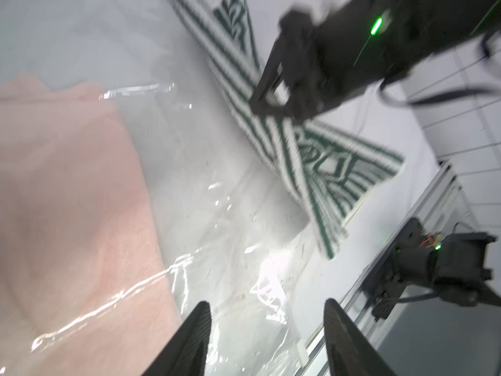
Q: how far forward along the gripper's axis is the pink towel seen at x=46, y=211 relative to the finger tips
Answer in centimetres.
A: 10.9 cm
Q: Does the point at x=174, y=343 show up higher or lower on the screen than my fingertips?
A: lower
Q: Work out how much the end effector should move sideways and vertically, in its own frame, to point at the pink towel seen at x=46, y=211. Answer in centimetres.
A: 20.4 cm left, 2.2 cm down
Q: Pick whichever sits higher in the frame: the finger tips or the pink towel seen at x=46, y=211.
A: the pink towel seen at x=46, y=211
